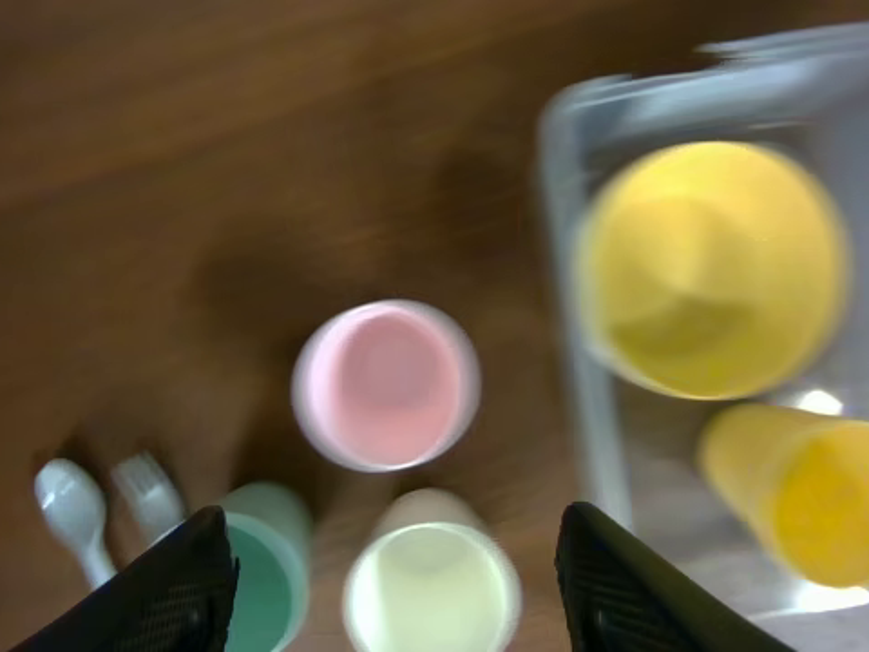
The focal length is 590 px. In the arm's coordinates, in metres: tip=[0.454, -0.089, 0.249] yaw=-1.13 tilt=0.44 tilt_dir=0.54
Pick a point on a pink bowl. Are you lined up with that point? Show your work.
Pink bowl: pixel (386, 383)
Spot straight below the gripper: (419, 380)
Offset right in the picture: about -0.019 m
Offset up in the picture: about -0.002 m
Picture right, in the arm's axes = (cos(yaw), sin(yaw)) = (cos(-1.13), sin(-1.13)) = (0.427, -0.904)
Picture up, in the arm's axes = (-sin(yaw), cos(yaw)) = (0.904, 0.427)
Move = offset right * picture right + offset up * picture up = -0.019 * (0.427, -0.904) + (-0.002) * (0.904, 0.427) = (-0.010, 0.016) m
Target = tip + move = (0.454, -0.089) + (-0.010, 0.016) = (0.444, -0.073) m
Distance to move = sqrt((-0.010)^2 + 0.016^2) = 0.019 m
Lined up (within 0.02 m)? 0.019 < 0.02, so yes
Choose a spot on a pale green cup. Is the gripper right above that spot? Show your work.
Pale green cup: pixel (268, 518)
Spot straight below the gripper: (419, 380)
Offset right in the picture: about -0.071 m
Offset up in the picture: about -0.063 m
Picture right, in the arm's axes = (cos(yaw), sin(yaw)) = (cos(-1.13), sin(-1.13)) = (0.427, -0.904)
Picture up, in the arm's axes = (-sin(yaw), cos(yaw)) = (0.904, 0.427)
Move = offset right * picture right + offset up * picture up = -0.071 * (0.427, -0.904) + (-0.063) * (0.904, 0.427) = (-0.087, 0.037) m
Target = tip + move = (0.454, -0.089) + (-0.087, 0.037) = (0.367, -0.052) m
Distance to move = sqrt((-0.087)^2 + 0.037^2) = 0.095 m
Lined up (within 0.02 m)? 0.095 >= 0.02, so no
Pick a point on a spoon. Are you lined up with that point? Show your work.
Spoon: pixel (71, 504)
Spot straight below the gripper: (419, 380)
Offset right in the picture: about -0.210 m
Offset up in the picture: about -0.080 m
Picture right, in the arm's axes = (cos(yaw), sin(yaw)) = (cos(-1.13), sin(-1.13)) = (0.427, -0.904)
Picture up, in the arm's axes = (-sin(yaw), cos(yaw)) = (0.904, 0.427)
Move = offset right * picture right + offset up * picture up = -0.210 * (0.427, -0.904) + (-0.080) * (0.904, 0.427) = (-0.162, 0.156) m
Target = tip + move = (0.454, -0.089) + (-0.162, 0.156) = (0.292, 0.067) m
Distance to move = sqrt((-0.162)^2 + 0.156^2) = 0.225 m
Lined up (within 0.02 m)? 0.225 >= 0.02, so no
